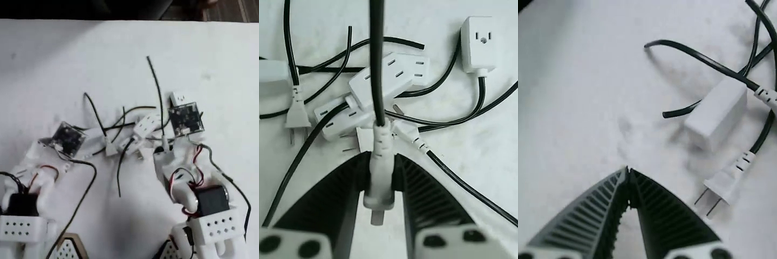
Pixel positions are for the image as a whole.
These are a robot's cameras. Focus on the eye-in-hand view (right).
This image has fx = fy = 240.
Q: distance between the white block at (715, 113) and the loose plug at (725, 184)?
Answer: roughly 4.5 cm
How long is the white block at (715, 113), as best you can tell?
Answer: About 4.5 cm, I think.
